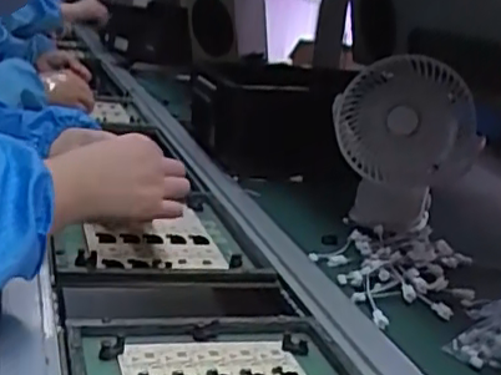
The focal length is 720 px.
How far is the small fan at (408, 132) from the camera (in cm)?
82.2
